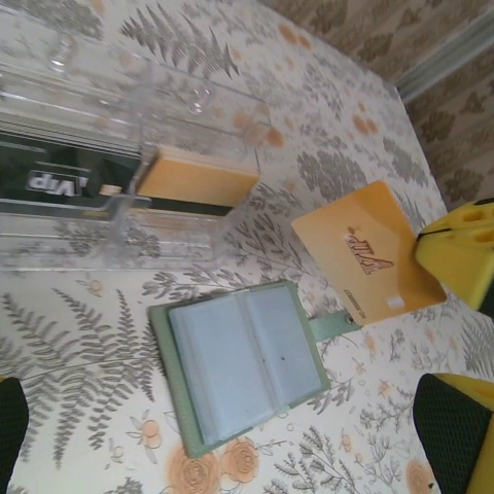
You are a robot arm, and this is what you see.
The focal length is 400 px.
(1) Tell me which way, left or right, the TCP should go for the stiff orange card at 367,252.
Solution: right
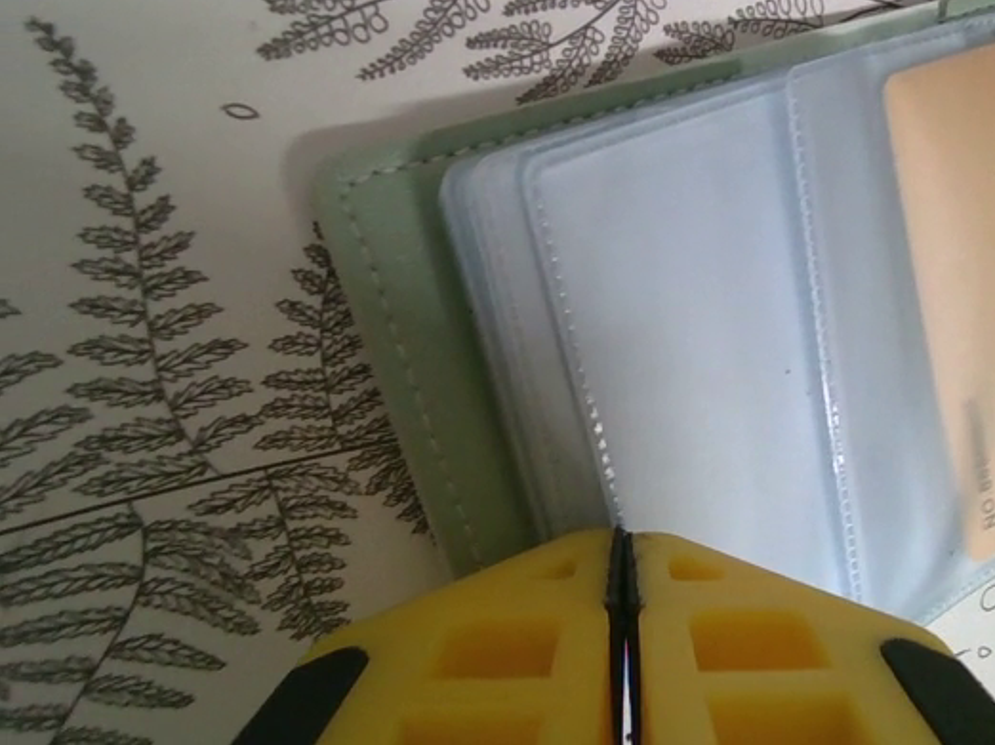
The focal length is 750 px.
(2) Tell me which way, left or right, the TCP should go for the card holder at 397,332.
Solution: left
